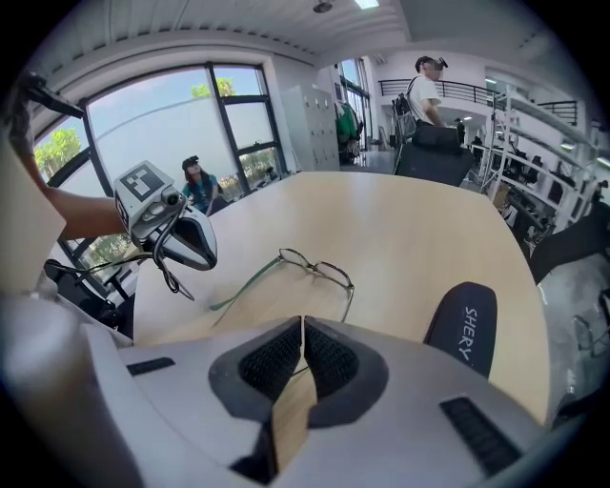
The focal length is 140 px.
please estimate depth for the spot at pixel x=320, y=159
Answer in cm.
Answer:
224.6 cm
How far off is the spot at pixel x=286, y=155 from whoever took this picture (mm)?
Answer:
2425 mm
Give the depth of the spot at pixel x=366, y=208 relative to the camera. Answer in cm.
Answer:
38.1 cm
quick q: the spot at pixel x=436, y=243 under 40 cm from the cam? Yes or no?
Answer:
yes
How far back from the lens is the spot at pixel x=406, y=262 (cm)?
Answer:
21.8 cm
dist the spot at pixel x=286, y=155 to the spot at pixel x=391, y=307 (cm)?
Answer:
290.5 cm
